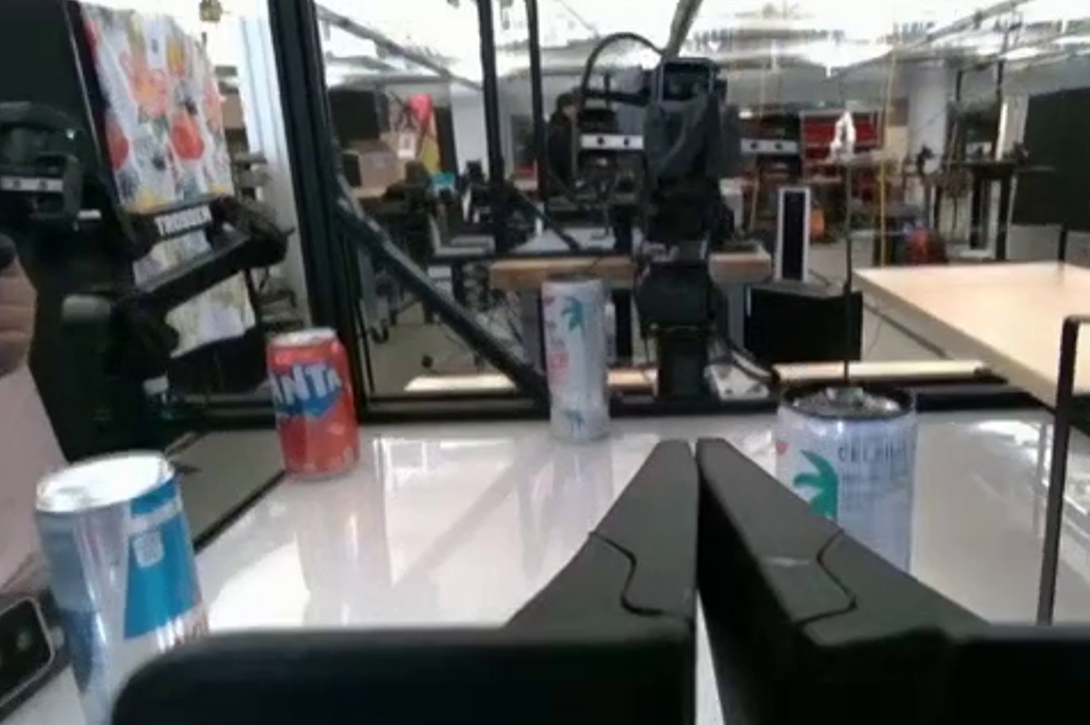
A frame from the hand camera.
Which has more distance from the camera: the red can at (x=310, y=384) or the blue can at (x=111, y=512)? Reply in plain English.
Answer:
The red can lies farther out.
how wide is the red can at (x=310, y=384), more than 5.8 inches?
Answer:
no
How big is the red can at (x=310, y=384) along its longest side? Reply in plain English.
Answer:
My estimate is 4.8 inches.
